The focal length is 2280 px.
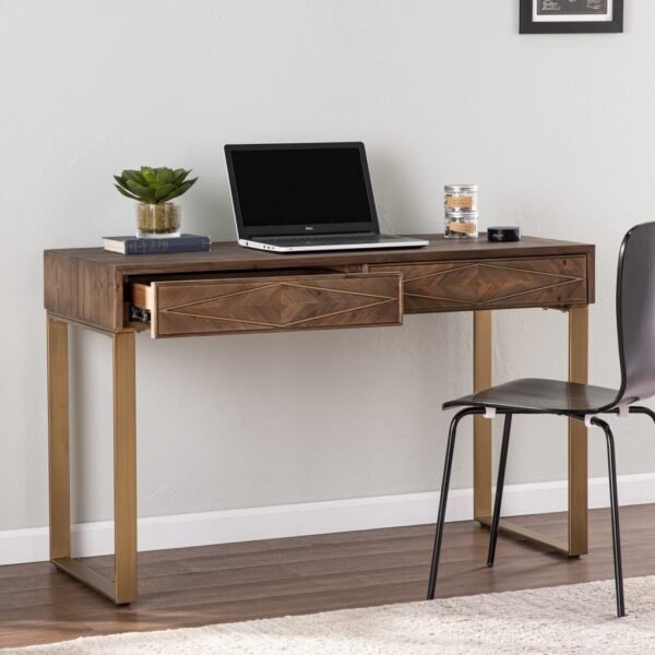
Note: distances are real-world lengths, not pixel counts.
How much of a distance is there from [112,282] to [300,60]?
116cm

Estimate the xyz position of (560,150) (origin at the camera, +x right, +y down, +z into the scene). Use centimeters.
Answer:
(60, -46, 587)

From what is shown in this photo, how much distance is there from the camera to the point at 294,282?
4537 mm

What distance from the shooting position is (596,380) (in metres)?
6.05

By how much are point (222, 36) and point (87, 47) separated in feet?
1.15

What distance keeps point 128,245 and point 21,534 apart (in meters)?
0.82

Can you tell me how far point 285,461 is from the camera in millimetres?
5547

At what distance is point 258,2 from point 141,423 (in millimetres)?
1020

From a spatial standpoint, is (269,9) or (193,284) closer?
(193,284)

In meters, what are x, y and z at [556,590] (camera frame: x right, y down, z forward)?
(0.48, 0.55, 4.75)

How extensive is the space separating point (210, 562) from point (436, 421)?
0.86m

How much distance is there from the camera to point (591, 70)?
19.3 ft

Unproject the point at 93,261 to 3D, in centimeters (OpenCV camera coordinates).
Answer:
(-47, -13, 460)

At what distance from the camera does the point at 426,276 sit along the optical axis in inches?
191

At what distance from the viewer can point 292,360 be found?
5.50 m

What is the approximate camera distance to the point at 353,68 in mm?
5492

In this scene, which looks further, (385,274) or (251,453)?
(251,453)

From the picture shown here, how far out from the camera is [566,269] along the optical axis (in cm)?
507

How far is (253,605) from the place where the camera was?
463 centimetres

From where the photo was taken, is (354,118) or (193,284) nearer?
(193,284)

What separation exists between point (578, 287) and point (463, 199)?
39cm
